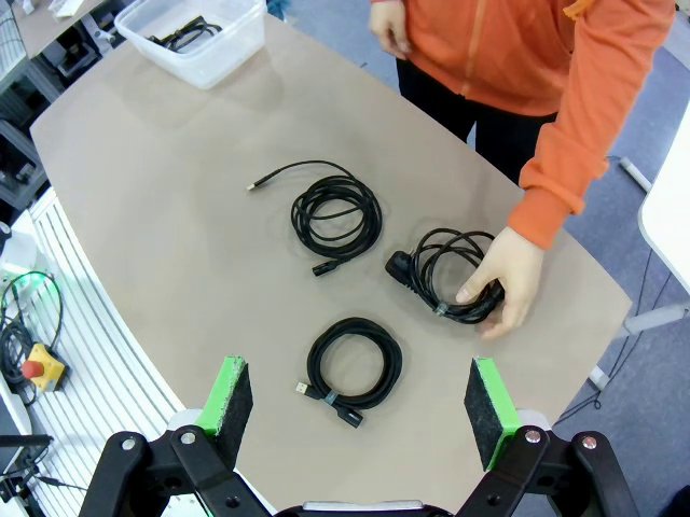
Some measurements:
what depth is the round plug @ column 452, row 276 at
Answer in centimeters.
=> about 54.5 cm
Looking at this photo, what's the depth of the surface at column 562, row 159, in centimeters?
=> about 41.5 cm
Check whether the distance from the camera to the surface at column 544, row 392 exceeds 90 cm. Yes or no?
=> no
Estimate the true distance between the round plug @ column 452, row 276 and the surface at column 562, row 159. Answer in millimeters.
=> about 223 mm
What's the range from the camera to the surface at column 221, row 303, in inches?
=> about 21.6 in
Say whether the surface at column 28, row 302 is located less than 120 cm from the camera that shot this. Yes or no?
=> yes
